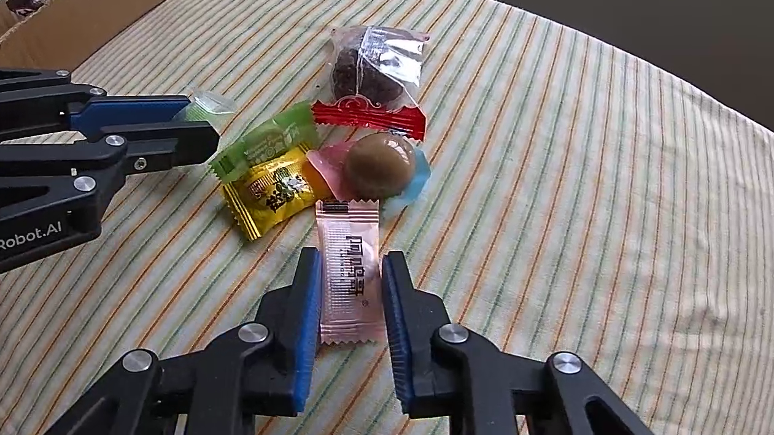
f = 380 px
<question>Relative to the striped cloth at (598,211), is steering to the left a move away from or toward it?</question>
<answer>away from</answer>
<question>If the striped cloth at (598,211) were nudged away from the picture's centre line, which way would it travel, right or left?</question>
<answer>right</answer>
